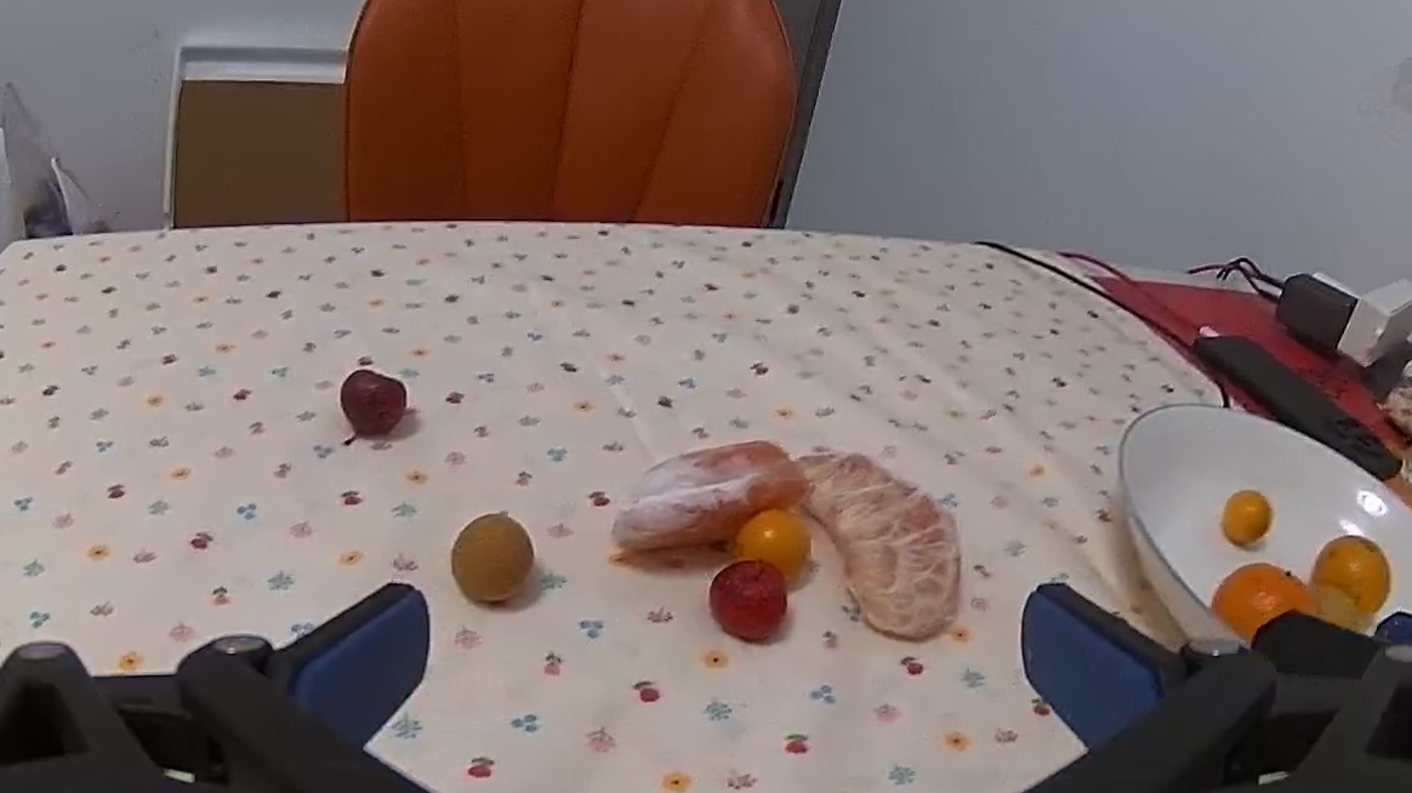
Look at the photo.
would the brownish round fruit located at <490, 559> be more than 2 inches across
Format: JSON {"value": false}
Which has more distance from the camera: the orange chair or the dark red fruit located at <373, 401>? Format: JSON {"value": "orange chair"}
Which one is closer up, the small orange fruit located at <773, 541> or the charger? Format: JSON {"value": "small orange fruit"}
